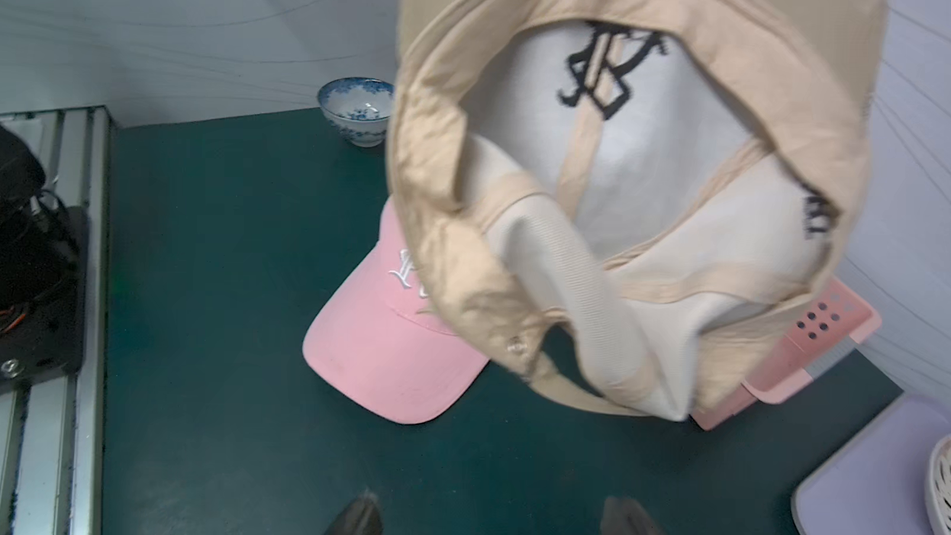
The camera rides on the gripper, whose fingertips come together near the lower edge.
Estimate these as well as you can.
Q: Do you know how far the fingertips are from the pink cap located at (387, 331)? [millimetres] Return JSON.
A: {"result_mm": 289}
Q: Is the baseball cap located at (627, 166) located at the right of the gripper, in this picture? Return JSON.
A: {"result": true}
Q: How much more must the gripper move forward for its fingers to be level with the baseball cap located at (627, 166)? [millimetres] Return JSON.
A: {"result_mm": 152}
